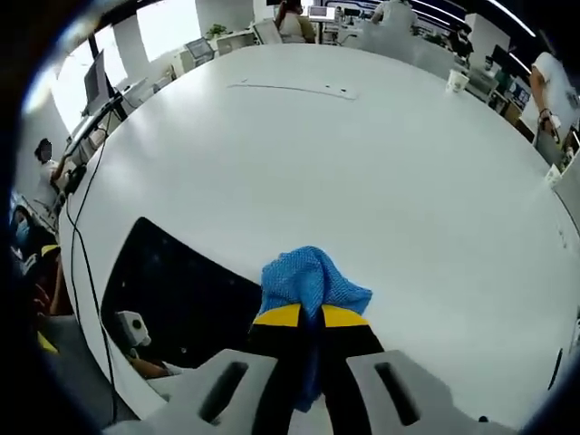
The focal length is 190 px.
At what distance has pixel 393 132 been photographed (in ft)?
0.76

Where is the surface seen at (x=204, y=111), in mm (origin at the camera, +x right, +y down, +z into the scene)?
(-182, -204, 283)

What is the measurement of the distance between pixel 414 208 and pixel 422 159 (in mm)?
90

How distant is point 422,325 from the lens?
0.12 m

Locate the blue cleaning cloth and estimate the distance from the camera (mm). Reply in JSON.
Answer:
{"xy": [311, 279], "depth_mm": 112}

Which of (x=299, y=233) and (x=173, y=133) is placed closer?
(x=299, y=233)

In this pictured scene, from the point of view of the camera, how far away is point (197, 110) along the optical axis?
29.4cm

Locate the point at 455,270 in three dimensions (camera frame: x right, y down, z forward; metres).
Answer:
(0.150, 0.049, 0.135)

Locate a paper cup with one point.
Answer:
[456,81]

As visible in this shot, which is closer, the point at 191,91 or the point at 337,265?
the point at 337,265

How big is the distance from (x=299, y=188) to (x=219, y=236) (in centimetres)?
8.8

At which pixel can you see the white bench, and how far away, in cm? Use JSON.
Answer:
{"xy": [362, 172], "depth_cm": 19.1}

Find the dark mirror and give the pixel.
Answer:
(181, 294)

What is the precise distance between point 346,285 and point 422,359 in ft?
0.34

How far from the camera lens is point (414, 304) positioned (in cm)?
12.5

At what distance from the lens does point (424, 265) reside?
5.53 inches

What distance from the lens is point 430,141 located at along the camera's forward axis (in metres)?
0.23

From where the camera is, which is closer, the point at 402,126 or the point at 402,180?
the point at 402,180

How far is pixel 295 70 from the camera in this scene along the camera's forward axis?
1.217 feet

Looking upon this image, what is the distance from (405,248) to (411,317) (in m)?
0.06

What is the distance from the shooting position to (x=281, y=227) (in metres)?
0.16
